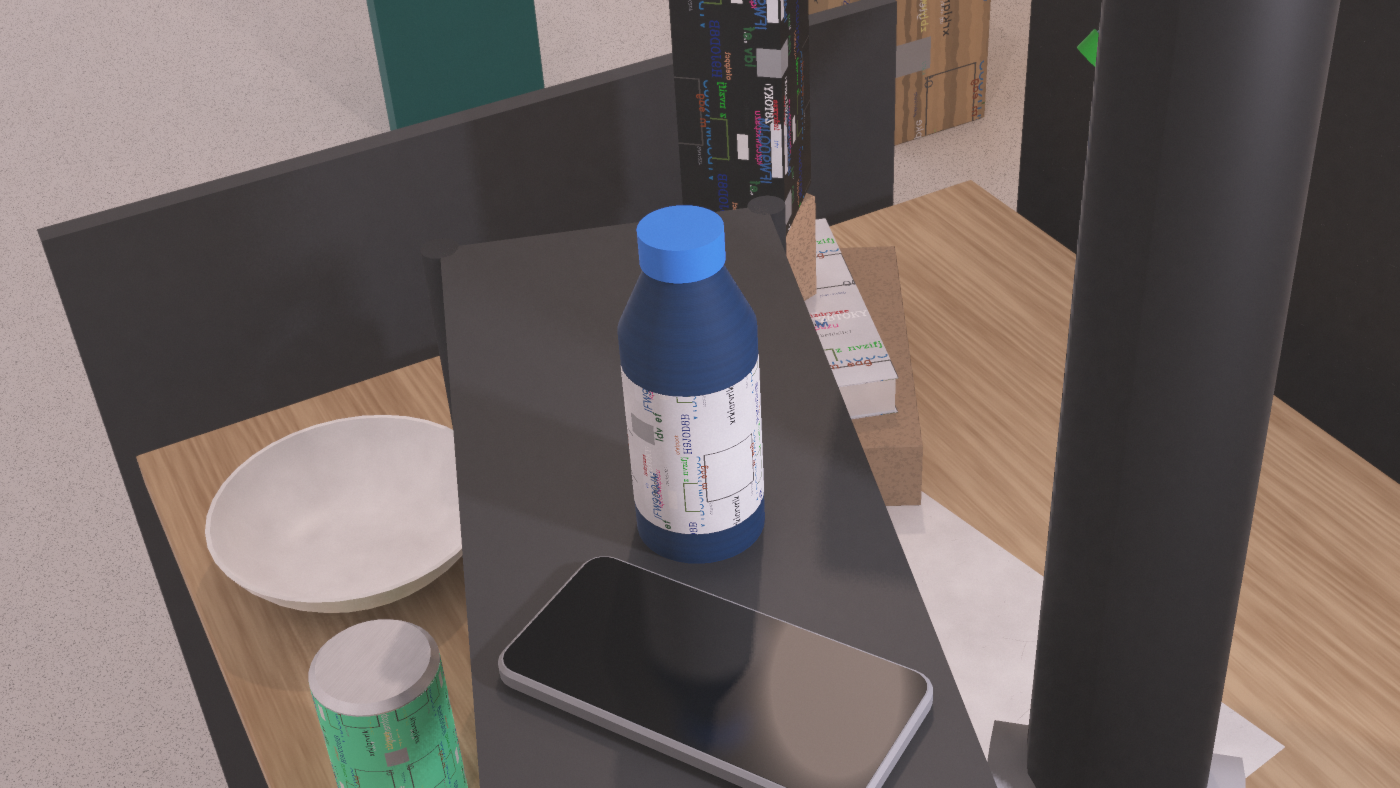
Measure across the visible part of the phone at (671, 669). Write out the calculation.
Real size ≈ 14.2 cm
Endpoints: (534, 618), (900, 755)
Size in pixels = √((900 − 534)² + (755 − 618)²) = 391 px
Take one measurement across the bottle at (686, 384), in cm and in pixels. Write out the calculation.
Real size ≈ 4.9 cm
Endpoints: (623, 390), (759, 378)
Size in pixels = √((759 − 623)² + (390 − 378)²) = 137 px
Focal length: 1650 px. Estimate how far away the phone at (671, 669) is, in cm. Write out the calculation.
Distance = focal length × real size / size in pixels = 1650 × 14.2 / 391 = 59.9 cm
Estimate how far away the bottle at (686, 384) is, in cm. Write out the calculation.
Distance = focal length × real size / size in pixels = 1650 × 4.9 / 137 = 59.0 cm
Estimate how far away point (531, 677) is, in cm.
57.1
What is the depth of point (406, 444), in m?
1.117
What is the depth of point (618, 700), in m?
0.560
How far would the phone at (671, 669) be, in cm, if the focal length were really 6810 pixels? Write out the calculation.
Distance = focal length × real size / size in pixels = 6810 × 14.2 / 391 = 247.3 cm
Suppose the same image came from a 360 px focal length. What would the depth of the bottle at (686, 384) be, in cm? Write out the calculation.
Distance = focal length × real size / size in pixels = 360 × 4.9 / 137 = 12.9 cm
